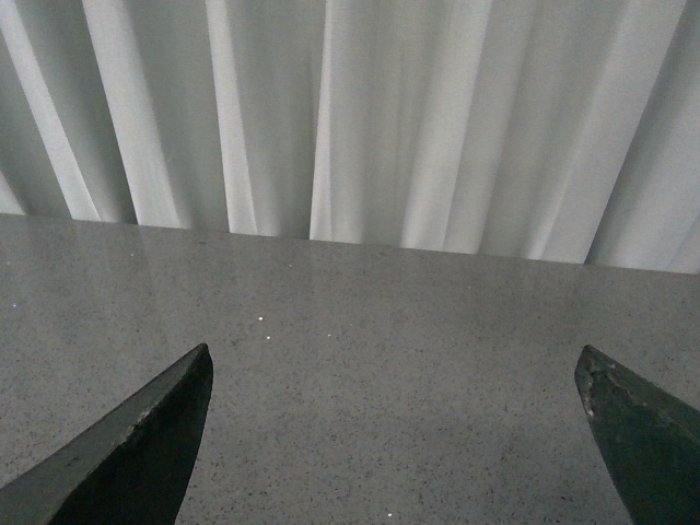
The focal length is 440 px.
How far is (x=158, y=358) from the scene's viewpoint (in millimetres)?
465

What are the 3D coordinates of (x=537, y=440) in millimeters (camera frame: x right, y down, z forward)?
(171, 156, 394)

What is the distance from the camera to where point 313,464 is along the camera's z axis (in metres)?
0.367

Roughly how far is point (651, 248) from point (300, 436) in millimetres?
582

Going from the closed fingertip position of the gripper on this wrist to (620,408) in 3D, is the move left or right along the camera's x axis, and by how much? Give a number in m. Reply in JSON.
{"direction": "right", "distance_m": 0.044}

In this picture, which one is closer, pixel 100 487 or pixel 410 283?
pixel 100 487

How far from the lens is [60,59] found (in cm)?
59.0

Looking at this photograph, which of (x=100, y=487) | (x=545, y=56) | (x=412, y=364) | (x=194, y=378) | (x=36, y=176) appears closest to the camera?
(x=100, y=487)

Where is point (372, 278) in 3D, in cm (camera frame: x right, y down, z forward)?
(3.2, 1.3, 61.8)

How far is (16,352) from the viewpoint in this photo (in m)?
0.466

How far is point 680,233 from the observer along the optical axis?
2.044 ft

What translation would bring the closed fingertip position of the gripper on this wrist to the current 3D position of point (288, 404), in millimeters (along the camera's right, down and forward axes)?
(-68, 109, 318)

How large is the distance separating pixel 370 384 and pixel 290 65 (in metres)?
0.428

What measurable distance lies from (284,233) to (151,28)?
0.337m

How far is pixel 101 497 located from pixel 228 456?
34.1cm

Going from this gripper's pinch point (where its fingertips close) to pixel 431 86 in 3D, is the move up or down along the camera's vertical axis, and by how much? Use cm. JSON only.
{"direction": "up", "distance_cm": 25.8}

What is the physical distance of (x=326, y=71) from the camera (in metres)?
0.533

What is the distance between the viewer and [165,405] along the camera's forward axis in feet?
0.253

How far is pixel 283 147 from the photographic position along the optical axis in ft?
2.109

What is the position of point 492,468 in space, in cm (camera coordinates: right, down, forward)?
(12.2, 16.9, 36.8)

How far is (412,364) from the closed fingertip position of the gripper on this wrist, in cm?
38.5

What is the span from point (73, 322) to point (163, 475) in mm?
525

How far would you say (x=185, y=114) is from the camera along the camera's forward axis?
630 millimetres

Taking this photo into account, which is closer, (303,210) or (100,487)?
(100,487)

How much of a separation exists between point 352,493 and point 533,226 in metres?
0.489

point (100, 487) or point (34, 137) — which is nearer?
point (100, 487)

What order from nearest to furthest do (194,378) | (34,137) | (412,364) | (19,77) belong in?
(194,378)
(412,364)
(19,77)
(34,137)
